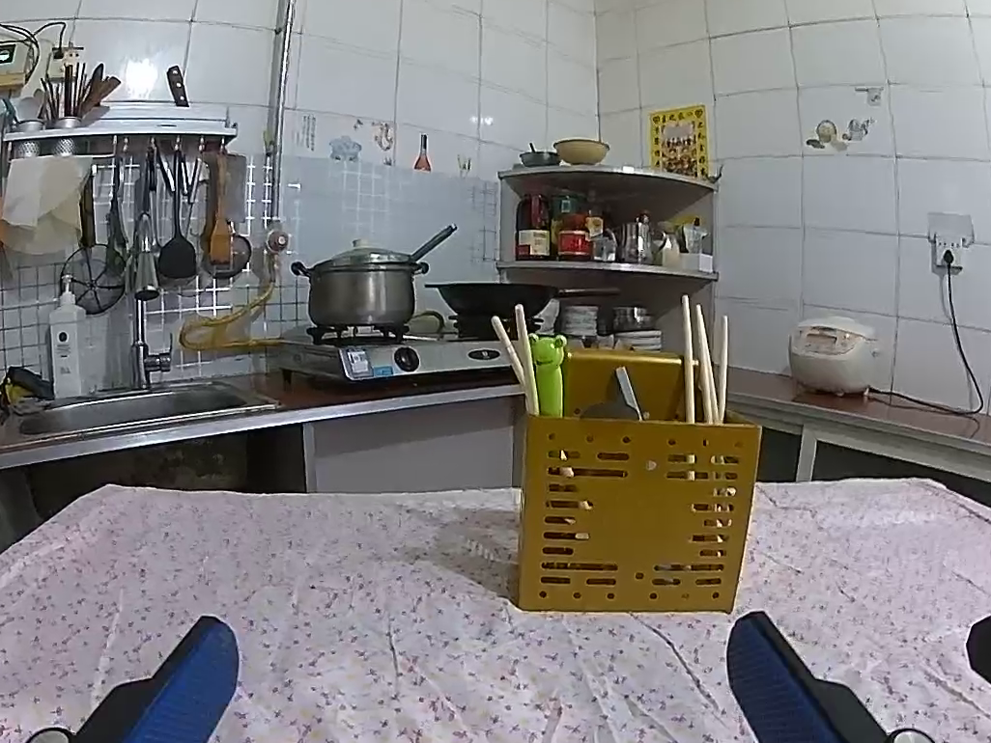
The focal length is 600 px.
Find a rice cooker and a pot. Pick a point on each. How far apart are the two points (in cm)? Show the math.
Rice cooker: pixel (835, 351), depth ~ 128.1 cm
Pot: pixel (363, 286), depth ~ 122.3 cm
Gap across the image ~ 113.9 cm
Depth gap = 128.1 - 122.3 = 5.8 cm
Distance = sqrt(gap across the image**2 + depth gap**2) = sqrt(113.9**2 + 5.8**2) = 114.0 cm
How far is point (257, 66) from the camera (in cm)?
126.7
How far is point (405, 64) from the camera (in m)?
1.540
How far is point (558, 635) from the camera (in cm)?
34.6
